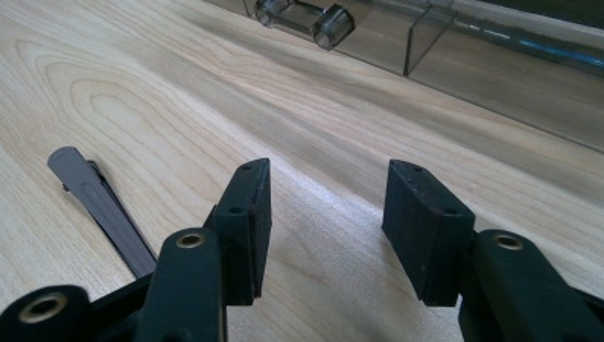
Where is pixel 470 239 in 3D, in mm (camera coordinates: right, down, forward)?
(36, 15, 70)

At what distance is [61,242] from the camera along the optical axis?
0.404 feet

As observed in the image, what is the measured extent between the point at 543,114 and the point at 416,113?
1.90 inches

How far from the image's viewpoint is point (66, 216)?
0.425 ft

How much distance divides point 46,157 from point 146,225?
0.231 feet

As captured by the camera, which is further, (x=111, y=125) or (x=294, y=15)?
(x=111, y=125)

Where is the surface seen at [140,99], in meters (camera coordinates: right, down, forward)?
(-0.080, -0.036, 0.165)

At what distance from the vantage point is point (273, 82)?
159 mm

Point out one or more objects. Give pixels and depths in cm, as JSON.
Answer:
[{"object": "grey clip", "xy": [102, 205], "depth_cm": 12.9}]

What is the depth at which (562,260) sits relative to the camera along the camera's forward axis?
98 mm

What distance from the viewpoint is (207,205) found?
0.408 ft

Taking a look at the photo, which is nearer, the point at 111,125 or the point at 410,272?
the point at 410,272

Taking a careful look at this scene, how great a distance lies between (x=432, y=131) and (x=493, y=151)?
23 millimetres

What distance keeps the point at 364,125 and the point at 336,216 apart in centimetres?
4.3

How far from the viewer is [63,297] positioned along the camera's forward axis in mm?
57

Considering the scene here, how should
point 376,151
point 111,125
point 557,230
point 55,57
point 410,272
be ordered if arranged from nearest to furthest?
point 410,272, point 557,230, point 376,151, point 111,125, point 55,57

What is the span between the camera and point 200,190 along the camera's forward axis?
12.9 centimetres

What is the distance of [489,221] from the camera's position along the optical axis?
0.108 m
